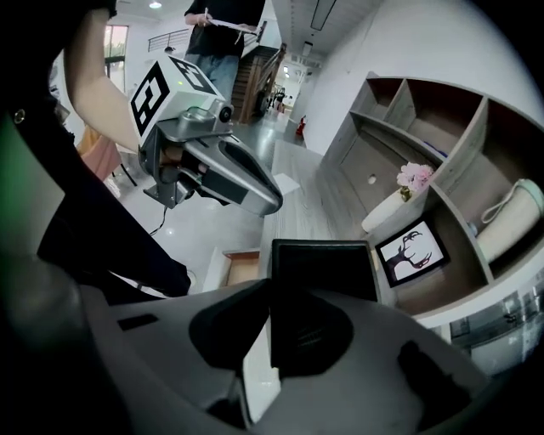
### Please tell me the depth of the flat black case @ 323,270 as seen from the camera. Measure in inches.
Roughly 4.8 inches.

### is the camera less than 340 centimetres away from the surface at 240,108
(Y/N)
Y

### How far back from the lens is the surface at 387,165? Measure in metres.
It's about 0.432 metres away.

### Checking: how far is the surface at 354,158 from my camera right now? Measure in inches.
25.8 inches.

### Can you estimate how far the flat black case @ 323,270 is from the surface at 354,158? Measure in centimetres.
It comes to 78.8 centimetres.

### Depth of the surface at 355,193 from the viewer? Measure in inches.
It's 23.6 inches away.

